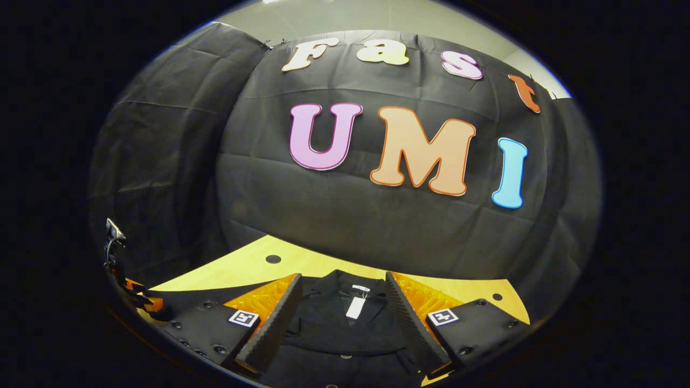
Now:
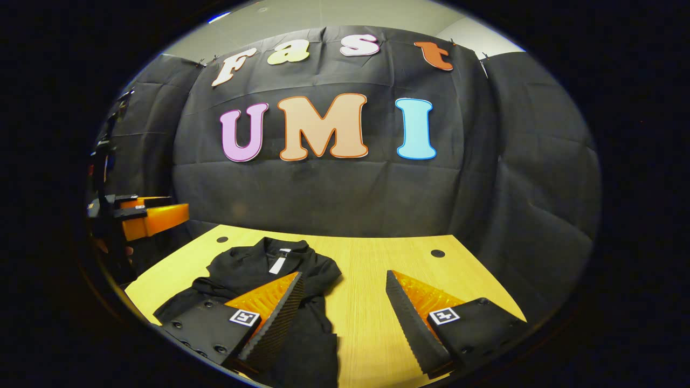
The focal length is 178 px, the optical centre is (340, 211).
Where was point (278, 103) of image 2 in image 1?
[379, 109]
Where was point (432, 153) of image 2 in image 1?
[519, 202]
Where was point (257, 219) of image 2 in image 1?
[318, 239]
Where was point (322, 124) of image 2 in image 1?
[427, 149]
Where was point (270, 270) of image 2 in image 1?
[347, 314]
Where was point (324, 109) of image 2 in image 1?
[431, 131]
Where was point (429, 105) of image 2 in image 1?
[525, 151]
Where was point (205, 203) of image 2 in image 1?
[253, 205]
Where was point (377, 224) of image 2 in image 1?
[450, 267]
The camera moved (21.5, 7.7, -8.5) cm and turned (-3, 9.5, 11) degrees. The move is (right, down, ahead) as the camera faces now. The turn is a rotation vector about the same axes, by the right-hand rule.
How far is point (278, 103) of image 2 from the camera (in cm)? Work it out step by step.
Same point in image 1: (379, 109)
Lens distortion: too large to triangulate
Estimated depth ~ 58.0 cm
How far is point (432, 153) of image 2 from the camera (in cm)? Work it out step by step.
Same point in image 1: (519, 202)
Lens distortion: too large to triangulate
Estimated depth ~ 60.6 cm
